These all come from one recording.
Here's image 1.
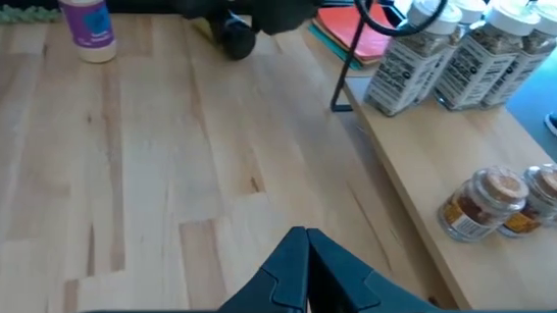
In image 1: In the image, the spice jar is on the right.
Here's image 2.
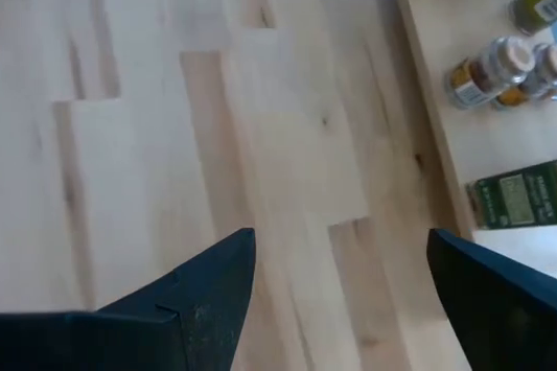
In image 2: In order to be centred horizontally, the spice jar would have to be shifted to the left.
